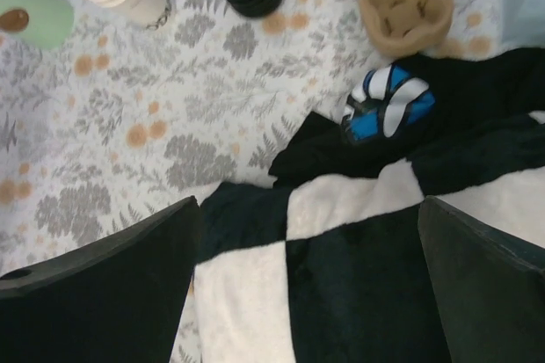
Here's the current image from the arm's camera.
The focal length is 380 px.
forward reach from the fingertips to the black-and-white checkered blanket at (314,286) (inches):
2
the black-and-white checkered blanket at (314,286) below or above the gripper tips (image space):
below
